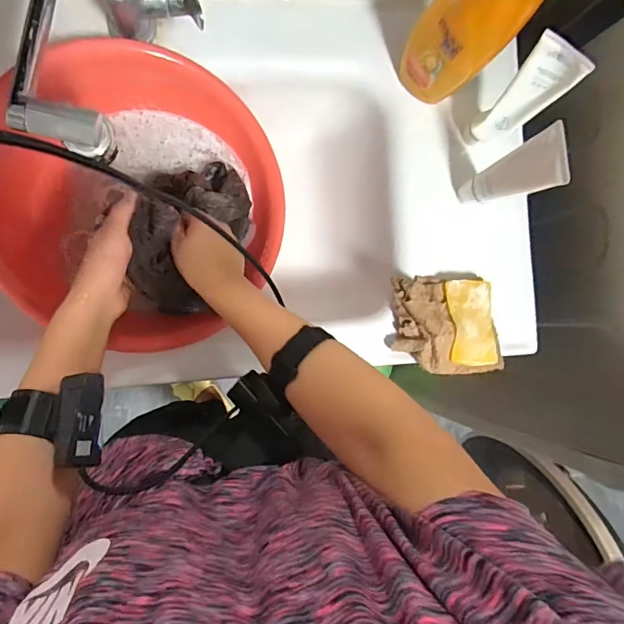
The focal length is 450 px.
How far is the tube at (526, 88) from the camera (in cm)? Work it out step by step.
Endpoints: (559, 35), (474, 143)
True size ≈ 15.7 cm
Apparent size = √((559 − 474)² + (143 − 35)²) = 137 px
Distance = focal length × true size ÷ apparent size = 450 × 15.7 ÷ 137 = 51.6 cm
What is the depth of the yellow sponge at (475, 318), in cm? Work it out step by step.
Endpoints: (468, 278), (475, 368)
True size ≈ 11.1 cm
Apparent size = √((475 − 468)² + (368 − 278)²) = 90 px
Distance = focal length × true size ÷ apparent size = 450 × 11.1 ÷ 90 = 55.5 cm
